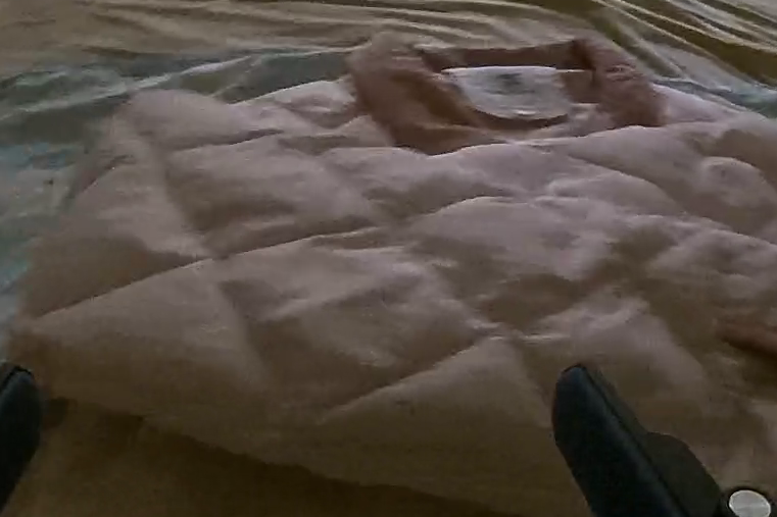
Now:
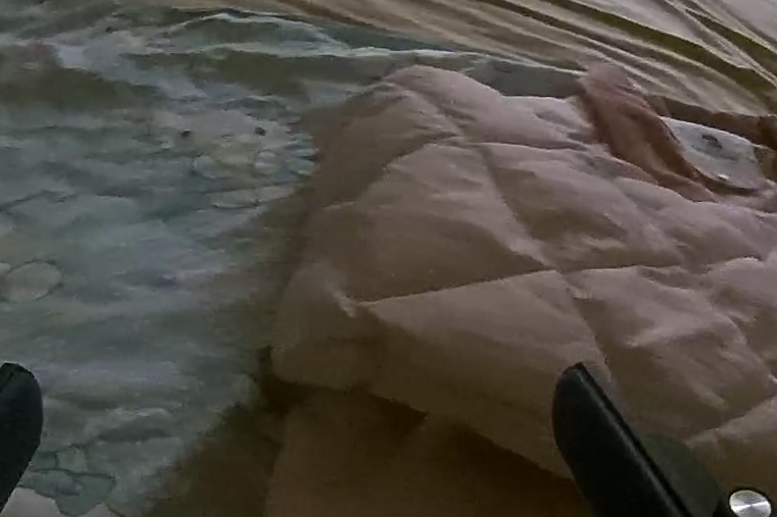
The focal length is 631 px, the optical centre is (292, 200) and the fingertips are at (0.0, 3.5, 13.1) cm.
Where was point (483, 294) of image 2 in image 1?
[124, 297]
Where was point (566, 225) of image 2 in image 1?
[233, 214]
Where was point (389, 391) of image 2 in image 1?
[76, 395]
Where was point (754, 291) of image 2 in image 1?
[468, 232]
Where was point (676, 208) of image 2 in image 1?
[394, 166]
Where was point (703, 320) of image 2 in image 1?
[375, 278]
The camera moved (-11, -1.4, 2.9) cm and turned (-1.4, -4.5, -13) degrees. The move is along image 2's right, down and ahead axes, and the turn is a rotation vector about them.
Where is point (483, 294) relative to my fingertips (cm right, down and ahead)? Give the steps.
Match in image 1: (124, 297)
Lens distortion: small
With the camera's turn undone = (124, 297) rotated by (1.4, 4.5, 13) degrees = (161, 246)
Disparity in x = 161 - 483 = -322 px
Pixels from centre = 161 - 292 = -131 px
Depth = (focal length × move right - pixels from centre × move ahead) / disparity = (631 × (-11) - (-131) × 2.9) / (-322) = (-6941 - (-379.9)) / (-322) = -6561.1 / (-322) = 20.4 cm
Right of the camera ≈ 6.4 cm
Down from the camera ≈ 3.2 cm
From the fingertips = (right, down, depth) - fingertips = (6.4, 3.2, 20.4) - (0.0, 3.5, 13.1) = (6.4, -0.3, 7.3) cm
Is that point where the fingertips would close? no
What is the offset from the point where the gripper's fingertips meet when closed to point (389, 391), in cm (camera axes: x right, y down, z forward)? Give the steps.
Match in image 1: (76, 395)
Lens distortion: too large to triangulate
Estimated depth ≈ 20.7 cm
Right of the camera ≈ 3.3 cm
Down from the camera ≈ 6.5 cm
From the fingertips = (right, down, depth) - fingertips = (3.3, 6.5, 20.7) - (0.0, 3.5, 13.1) = (3.3, 3.0, 7.6) cm
Is that point where the fingertips would close? no
